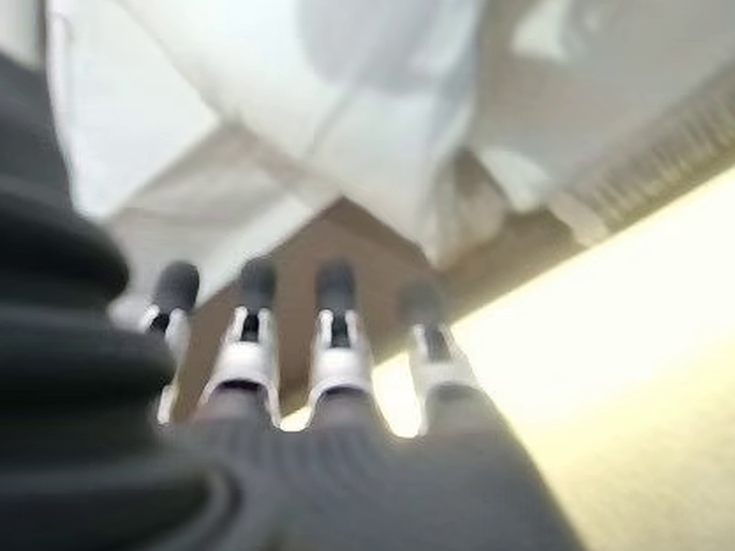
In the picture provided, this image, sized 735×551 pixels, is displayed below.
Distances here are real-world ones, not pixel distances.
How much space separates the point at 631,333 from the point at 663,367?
1.59 inches

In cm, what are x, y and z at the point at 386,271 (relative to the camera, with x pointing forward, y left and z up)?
(58.5, -1.9, 0.6)

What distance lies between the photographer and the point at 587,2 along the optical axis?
16.36 inches

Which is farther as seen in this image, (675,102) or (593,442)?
(593,442)

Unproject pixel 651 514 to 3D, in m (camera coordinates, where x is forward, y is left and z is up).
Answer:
(0.579, -0.242, -0.205)

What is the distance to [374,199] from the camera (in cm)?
44.1

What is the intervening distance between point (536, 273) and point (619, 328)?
0.434 ft

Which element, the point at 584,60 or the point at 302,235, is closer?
the point at 584,60

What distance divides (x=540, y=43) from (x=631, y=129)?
0.312 feet

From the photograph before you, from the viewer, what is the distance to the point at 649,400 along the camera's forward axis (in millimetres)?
611

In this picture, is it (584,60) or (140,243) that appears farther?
(140,243)

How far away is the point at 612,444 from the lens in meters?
0.611

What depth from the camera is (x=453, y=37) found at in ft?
1.275

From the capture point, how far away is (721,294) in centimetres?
61.5

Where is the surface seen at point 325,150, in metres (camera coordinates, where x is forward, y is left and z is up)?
(0.427, 0.033, 0.101)

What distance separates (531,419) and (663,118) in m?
0.342

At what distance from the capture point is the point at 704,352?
604 mm

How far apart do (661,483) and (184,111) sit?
0.572m

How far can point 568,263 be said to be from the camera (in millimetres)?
565

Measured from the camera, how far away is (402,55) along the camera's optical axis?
393mm

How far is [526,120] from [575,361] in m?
0.306
